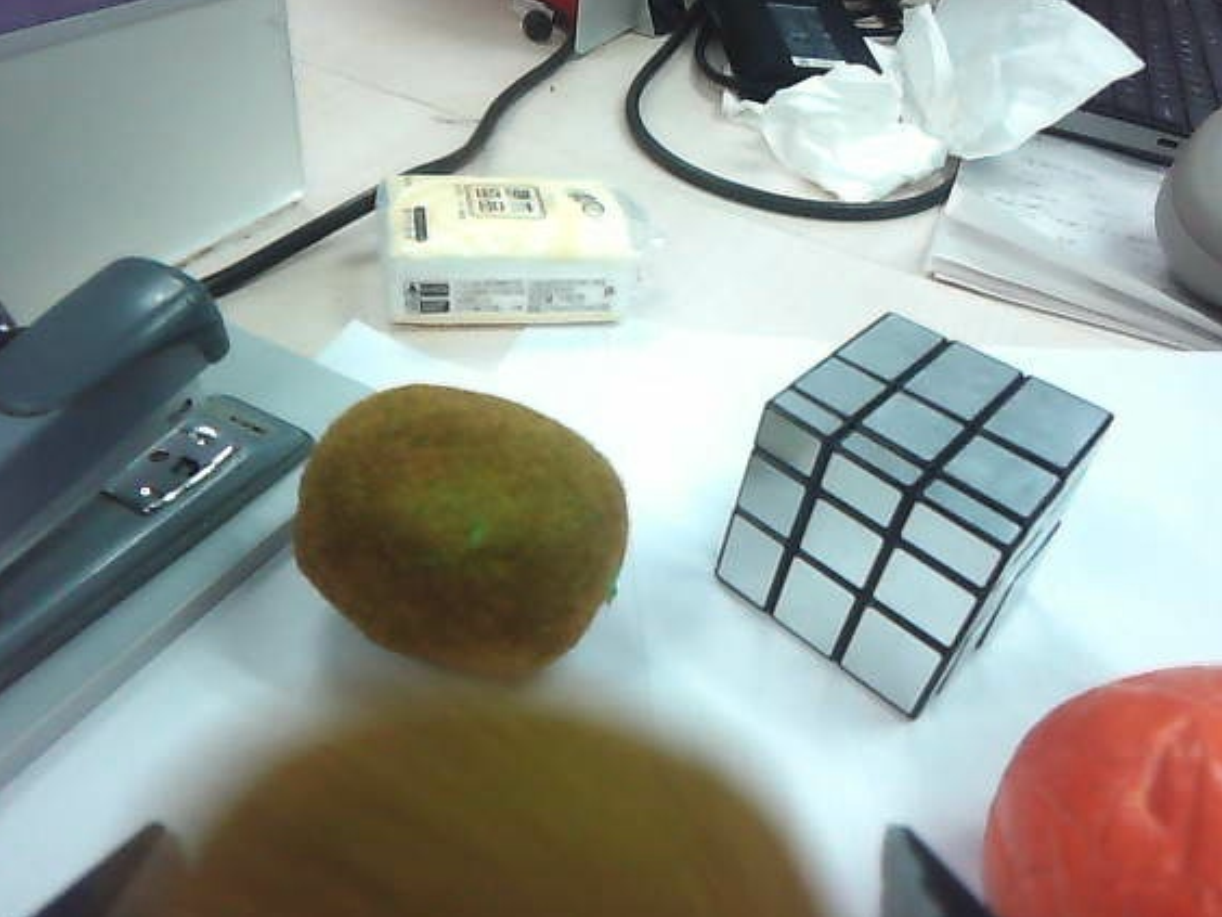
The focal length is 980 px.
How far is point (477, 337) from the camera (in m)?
0.31
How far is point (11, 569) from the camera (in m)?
0.20
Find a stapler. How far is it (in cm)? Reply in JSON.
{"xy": [61, 469], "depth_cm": 19.5}
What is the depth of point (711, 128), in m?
0.46
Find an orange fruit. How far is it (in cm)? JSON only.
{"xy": [1155, 814], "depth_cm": 13.8}
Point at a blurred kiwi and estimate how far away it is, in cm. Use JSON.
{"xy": [497, 837], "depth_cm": 18.6}
